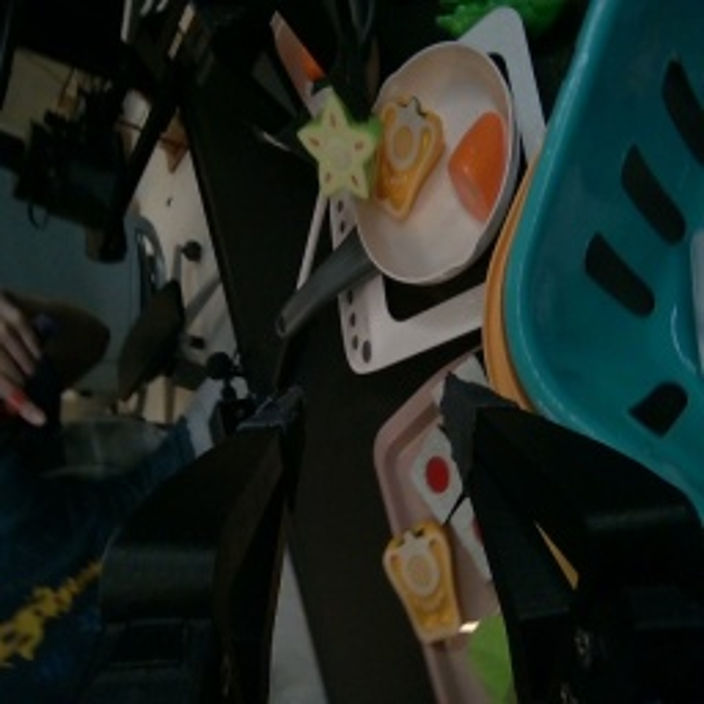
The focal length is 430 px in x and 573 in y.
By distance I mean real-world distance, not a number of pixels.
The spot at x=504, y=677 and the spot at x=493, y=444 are 24.1 cm apart.
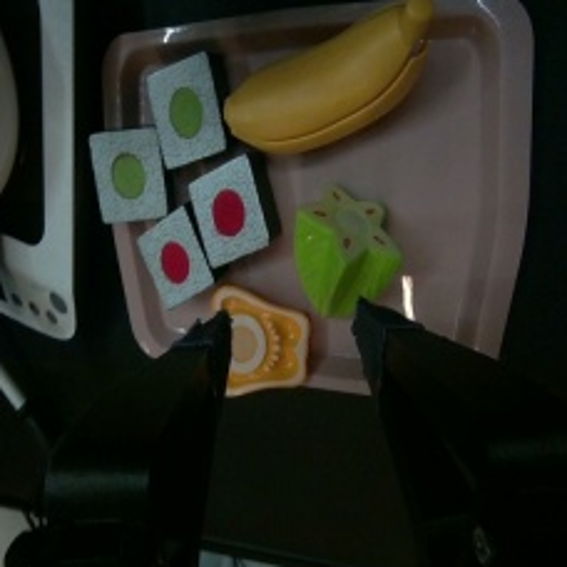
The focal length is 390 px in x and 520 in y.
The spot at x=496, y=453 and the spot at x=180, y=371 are 7.0 cm apart.
